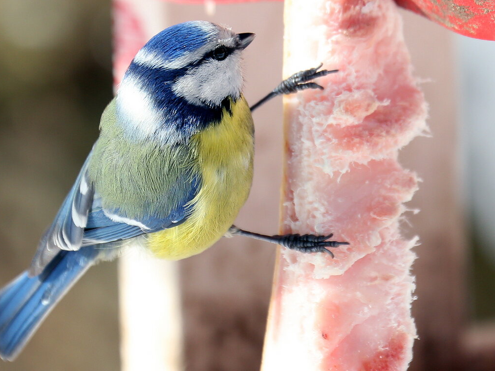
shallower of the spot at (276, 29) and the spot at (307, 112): the spot at (307, 112)
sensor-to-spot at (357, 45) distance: 205 mm
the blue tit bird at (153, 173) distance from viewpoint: 229 mm
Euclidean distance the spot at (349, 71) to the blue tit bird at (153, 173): 62 mm
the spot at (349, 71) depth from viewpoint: 208 mm
